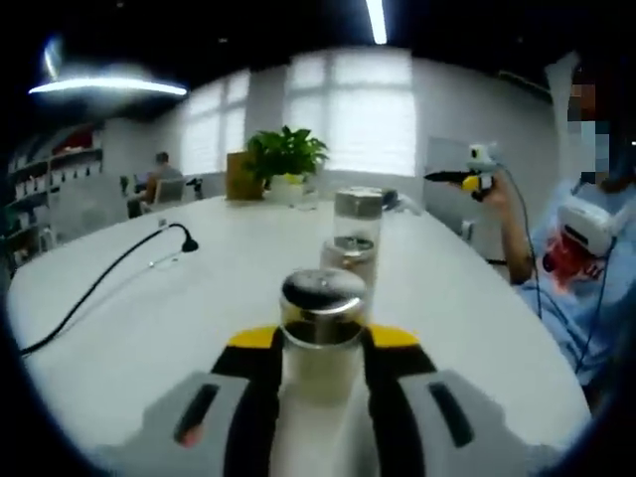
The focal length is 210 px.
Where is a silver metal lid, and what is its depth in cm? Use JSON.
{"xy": [321, 300], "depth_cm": 9.2}
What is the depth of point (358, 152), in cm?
237.4
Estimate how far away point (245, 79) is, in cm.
245.4
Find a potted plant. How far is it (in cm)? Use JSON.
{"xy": [285, 156], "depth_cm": 87.2}
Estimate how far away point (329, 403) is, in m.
0.109
